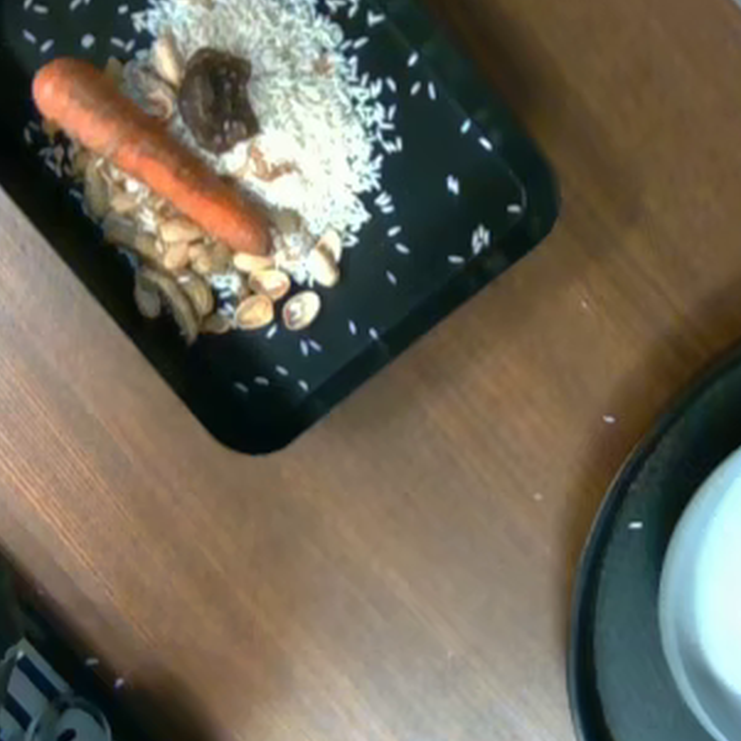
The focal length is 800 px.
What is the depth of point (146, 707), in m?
0.41
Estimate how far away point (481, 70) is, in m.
0.37
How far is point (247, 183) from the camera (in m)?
0.36
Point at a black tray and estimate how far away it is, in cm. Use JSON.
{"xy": [257, 382], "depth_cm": 38.4}
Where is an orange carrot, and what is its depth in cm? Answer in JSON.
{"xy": [82, 99], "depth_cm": 34.0}
